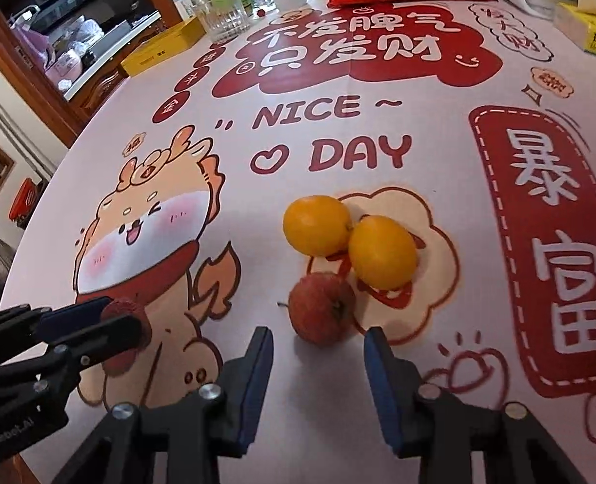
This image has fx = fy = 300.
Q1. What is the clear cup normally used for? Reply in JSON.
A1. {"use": "holding drinks"}

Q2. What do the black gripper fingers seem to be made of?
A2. They seem to be made of plastic.

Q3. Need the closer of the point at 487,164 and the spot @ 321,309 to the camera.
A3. The spot @ 321,309.

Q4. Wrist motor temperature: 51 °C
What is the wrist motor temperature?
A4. 51 °C

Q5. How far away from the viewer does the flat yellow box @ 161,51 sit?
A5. 47.7 centimeters.

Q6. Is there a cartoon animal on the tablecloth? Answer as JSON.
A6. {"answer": "yes"}

